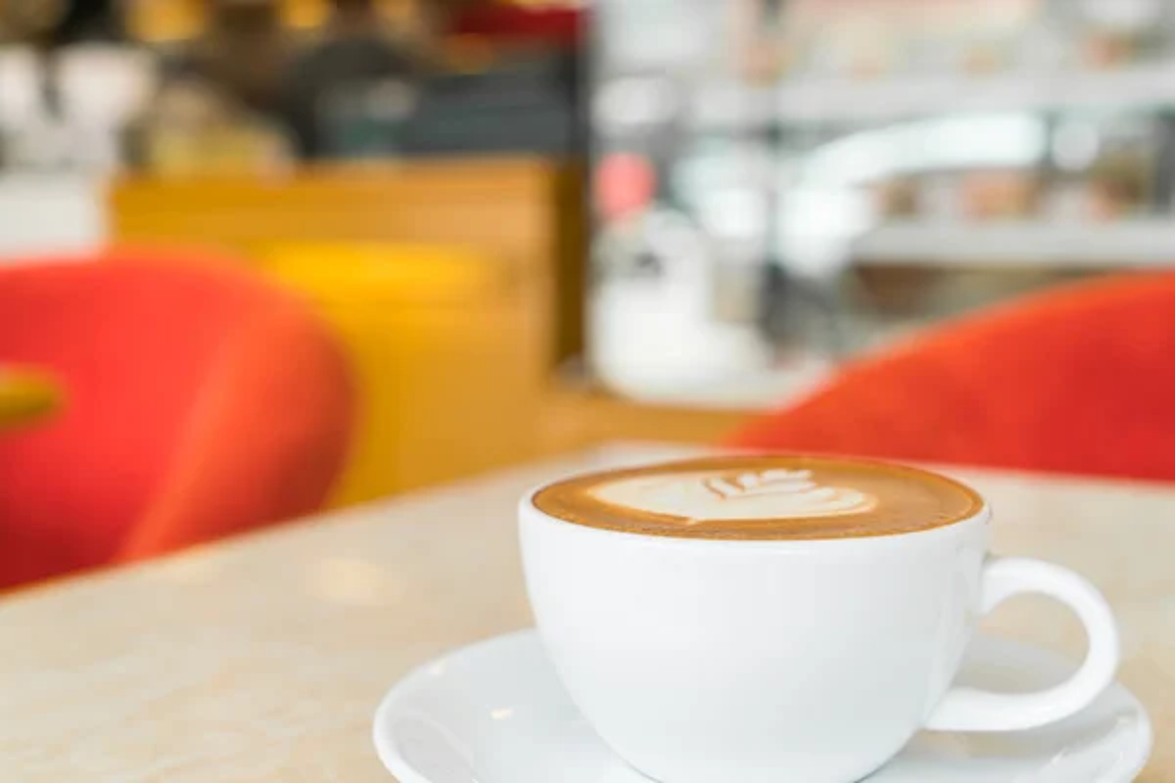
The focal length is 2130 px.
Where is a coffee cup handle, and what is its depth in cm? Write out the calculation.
Position in the image: (1054, 697)
Opposite edges: (986, 731), (1083, 580)
Span in the image = √((1083 - 986)² + (731 - 580)²) = 179 px
True span ≈ 3.7 cm
Distance = focal length × true span / span in the image = 2130 × 3.7 / 179 = 44.0 cm
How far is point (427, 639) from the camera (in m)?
0.545
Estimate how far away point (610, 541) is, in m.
0.427
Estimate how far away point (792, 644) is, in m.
0.420
